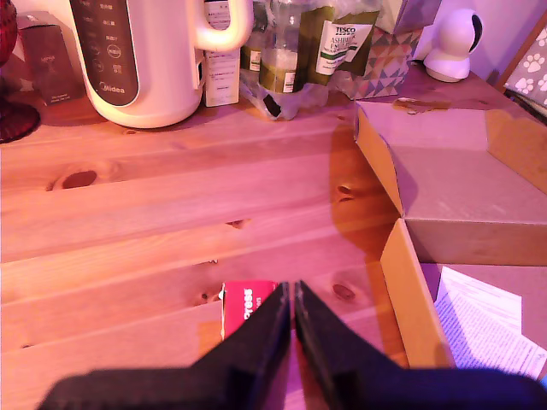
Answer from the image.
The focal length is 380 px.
Looking through the camera, point (49,310) is about 33.4 cm away.
Point (191,288) appears at a camera distance of 36.3 cm.
The vector from point (32,149) to point (49,310) has a length of 24.1 cm.
The distance between the lens and point (32,149) is 47.9 cm.
In camera coordinates, point (188,313) has a depth of 34.5 cm.
The range from the camera to point (248,151) is 52.0 cm.
